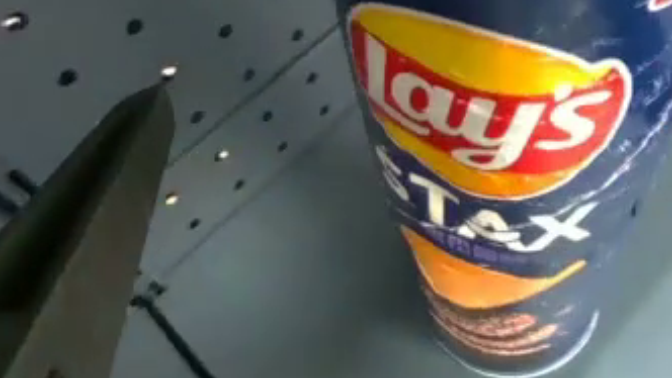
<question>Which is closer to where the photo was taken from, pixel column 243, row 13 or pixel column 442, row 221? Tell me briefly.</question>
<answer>That would be pixel column 442, row 221.</answer>
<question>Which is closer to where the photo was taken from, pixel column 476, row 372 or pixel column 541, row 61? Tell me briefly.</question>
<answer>That would be pixel column 541, row 61.</answer>
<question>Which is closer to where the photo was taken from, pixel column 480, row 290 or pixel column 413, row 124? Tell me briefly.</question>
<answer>That would be pixel column 413, row 124.</answer>
